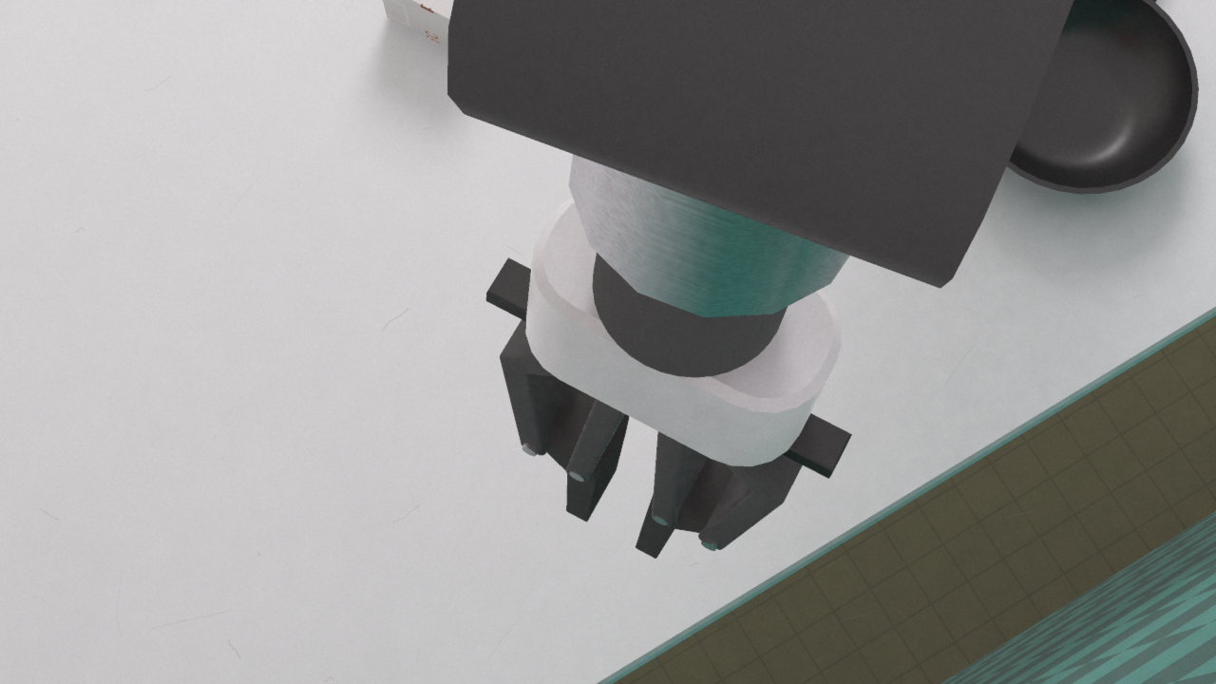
> Let me know the depth of the bowl near 1110,100.
A: 54 inches B: 35 inches
B
> Let me know the depth of the spot at 203,159.
A: 20 inches B: 35 inches
B
> Let me know the depth of the spot at 874,154.
A: 10 inches B: 19 inches
A
